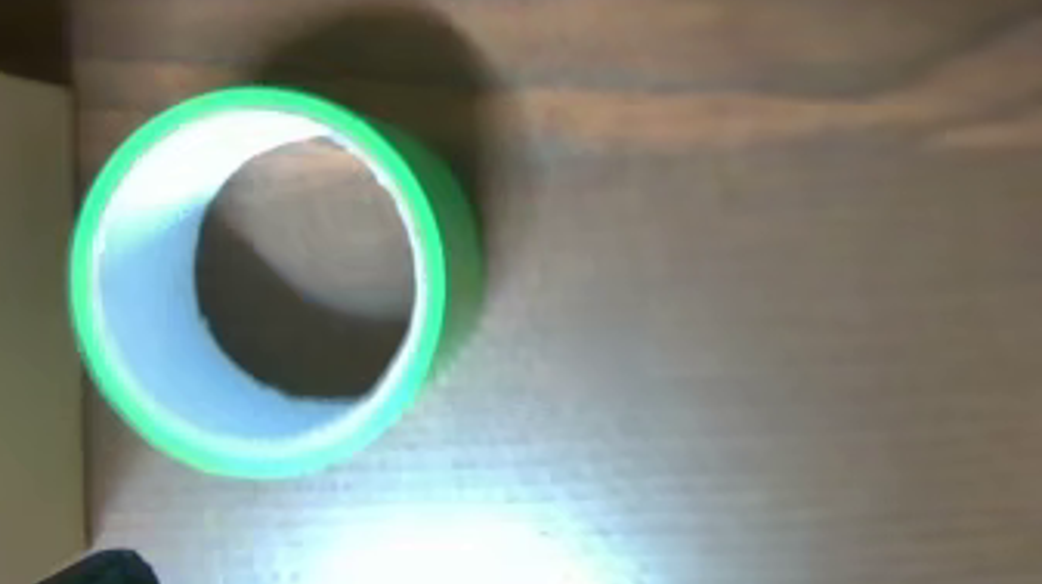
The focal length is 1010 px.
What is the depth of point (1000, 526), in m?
0.277
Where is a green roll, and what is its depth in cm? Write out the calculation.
Pixel: (239, 431)
Edge pixels: (88, 195), (436, 369)
Size in the image = sqrt((436 - 88)^2 + (369 - 195)^2) = 389 px
True size: about 8.9 cm
Distance from the camera = focal length * true size / size in the image = 1010 * 8.9 / 389 = 23.1 cm
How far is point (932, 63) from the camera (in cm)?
27.1
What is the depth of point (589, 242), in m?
0.276
